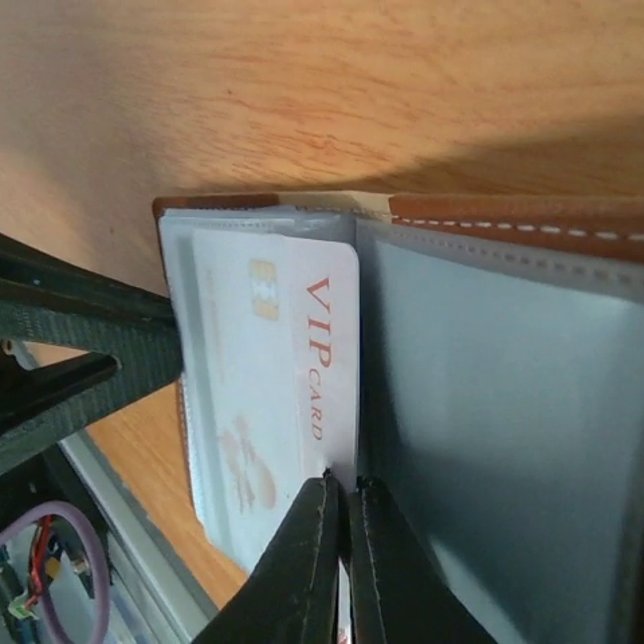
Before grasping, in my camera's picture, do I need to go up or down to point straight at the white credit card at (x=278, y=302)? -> Up.
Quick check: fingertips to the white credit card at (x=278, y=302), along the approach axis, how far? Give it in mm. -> About 19 mm.
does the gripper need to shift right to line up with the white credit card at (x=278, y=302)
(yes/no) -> No.
